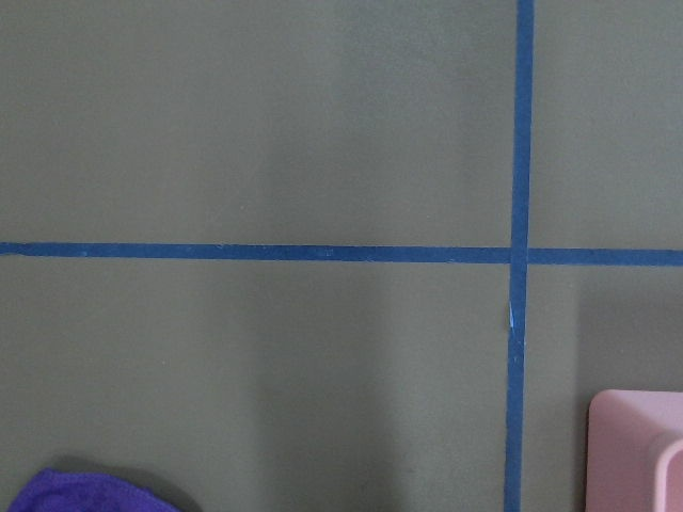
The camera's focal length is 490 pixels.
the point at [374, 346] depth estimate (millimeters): 319
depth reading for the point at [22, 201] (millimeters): 347
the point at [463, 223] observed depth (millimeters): 311
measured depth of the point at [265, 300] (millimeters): 327
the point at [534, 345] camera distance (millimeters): 307
